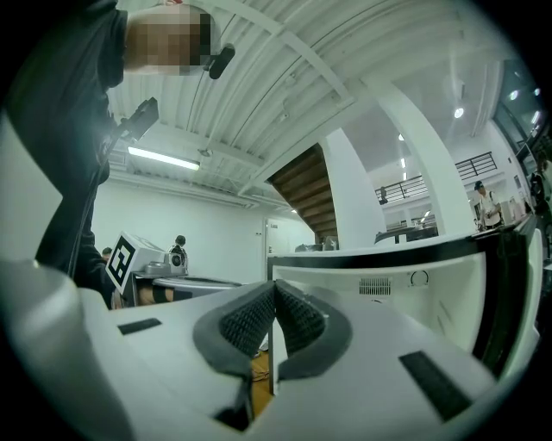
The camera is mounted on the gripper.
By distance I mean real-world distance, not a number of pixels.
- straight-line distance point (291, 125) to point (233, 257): 10.3 ft.
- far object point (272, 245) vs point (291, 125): Point (272, 245).
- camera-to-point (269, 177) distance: 8.2 ft.
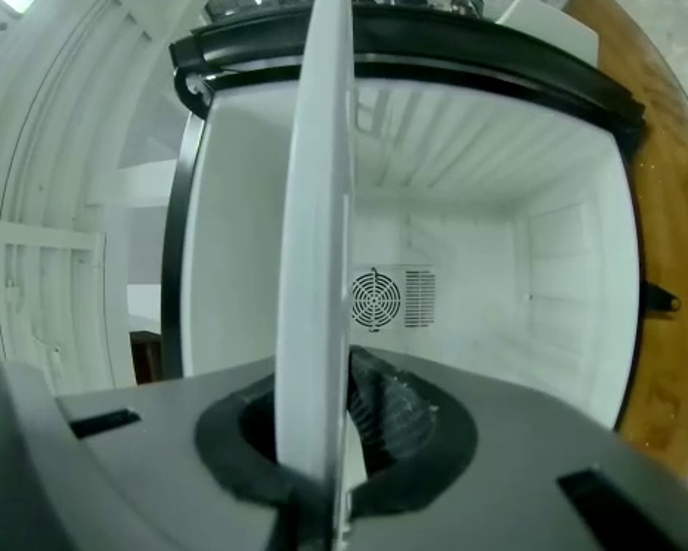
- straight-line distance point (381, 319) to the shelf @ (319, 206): 1.0 ft.
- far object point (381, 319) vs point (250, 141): Point (381, 319).
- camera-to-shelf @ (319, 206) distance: 0.2 ft.
